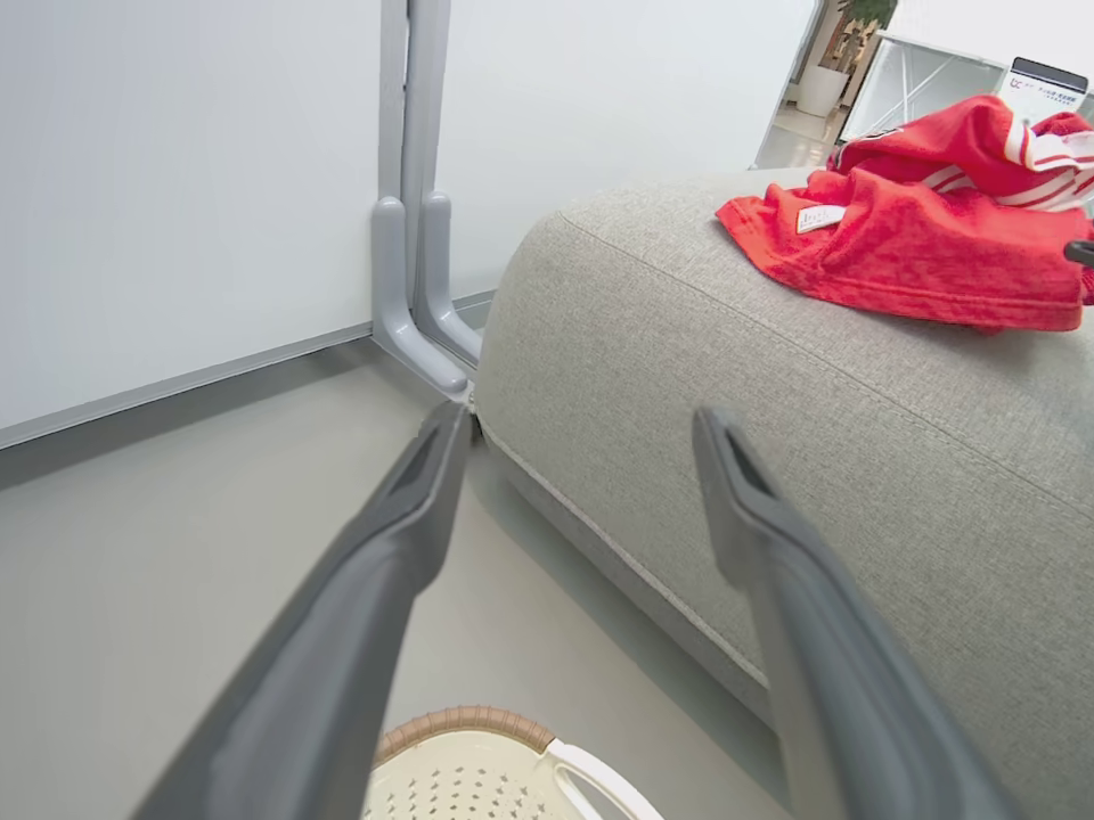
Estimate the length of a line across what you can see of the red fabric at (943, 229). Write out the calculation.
Real span ~ 19.3 cm
Edges: (759, 269), (1079, 201)
Span in pixels = sqrt((1079 - 759)**2 + (269 - 201)**2) = 327 px
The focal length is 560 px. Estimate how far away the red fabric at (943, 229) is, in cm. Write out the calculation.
Distance from the camera = focal length * real span / span in pixels = 560 * 19.3 / 327 = 33.1 cm
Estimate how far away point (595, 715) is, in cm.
45.5
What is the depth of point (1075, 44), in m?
2.532
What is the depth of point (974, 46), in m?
2.847
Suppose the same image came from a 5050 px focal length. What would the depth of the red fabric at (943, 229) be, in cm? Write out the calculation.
Distance from the camera = focal length * real span / span in pixels = 5050 * 19.3 / 327 = 298.1 cm
